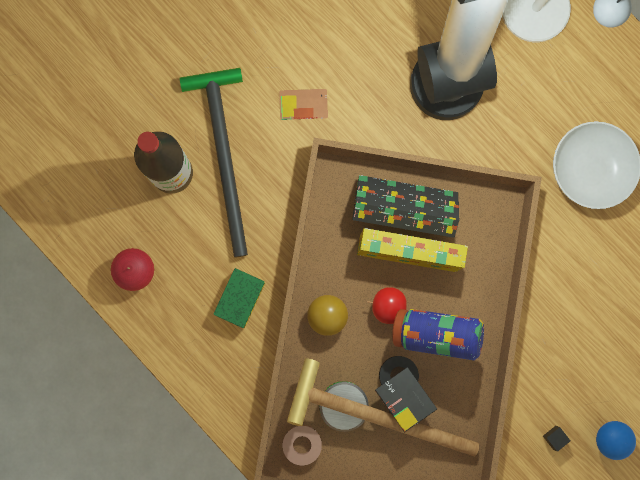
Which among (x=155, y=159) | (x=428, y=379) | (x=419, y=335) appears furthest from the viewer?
(x=428, y=379)

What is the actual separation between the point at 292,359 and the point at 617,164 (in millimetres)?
679

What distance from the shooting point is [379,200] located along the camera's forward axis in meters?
1.749

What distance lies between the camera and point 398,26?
6.098 feet

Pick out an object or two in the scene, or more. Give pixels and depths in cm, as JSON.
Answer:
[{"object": "jar", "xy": [438, 333], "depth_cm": 168.1}, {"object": "box", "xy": [406, 206], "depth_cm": 174.6}]

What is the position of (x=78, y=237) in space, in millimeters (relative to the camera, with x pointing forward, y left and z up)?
(1811, 428, 4)

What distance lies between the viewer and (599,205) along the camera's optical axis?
71.11 inches

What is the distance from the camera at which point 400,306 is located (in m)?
1.752

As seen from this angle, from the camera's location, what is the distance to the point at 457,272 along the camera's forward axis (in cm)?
181.8

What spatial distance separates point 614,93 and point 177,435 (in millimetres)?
1398

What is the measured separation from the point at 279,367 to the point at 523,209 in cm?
51.7

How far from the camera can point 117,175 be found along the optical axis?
1.823 metres

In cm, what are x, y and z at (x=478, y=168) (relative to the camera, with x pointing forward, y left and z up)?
(176.3, -27.4, 12.3)

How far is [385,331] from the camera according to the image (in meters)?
1.806

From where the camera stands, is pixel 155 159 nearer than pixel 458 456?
Yes

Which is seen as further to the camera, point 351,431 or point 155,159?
point 351,431

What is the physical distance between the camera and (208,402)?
1791 millimetres

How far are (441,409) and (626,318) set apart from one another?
369 millimetres
